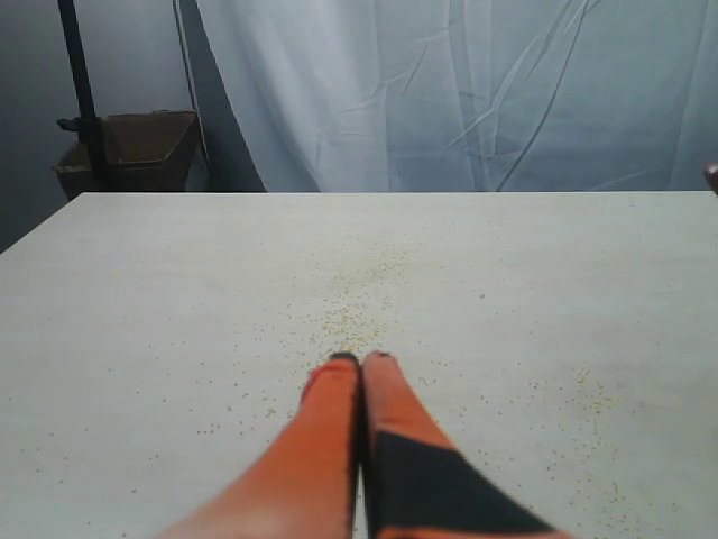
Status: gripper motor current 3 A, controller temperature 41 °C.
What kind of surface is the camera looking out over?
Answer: A flat, whitish tabletop
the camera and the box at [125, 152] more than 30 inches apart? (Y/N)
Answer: Y
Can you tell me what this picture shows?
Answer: Orange and black gripper fingers reach over a pale table scattered with tiny yellowish-brown specks, with a brown box and a hanging whitish sheet in the background.
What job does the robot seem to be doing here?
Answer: No clear task is visible; the gripper is just held over a table scattered with small specks.
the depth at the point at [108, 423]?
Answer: 15.3 inches
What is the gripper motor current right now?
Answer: 3 A
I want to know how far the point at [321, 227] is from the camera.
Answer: 25.7 inches
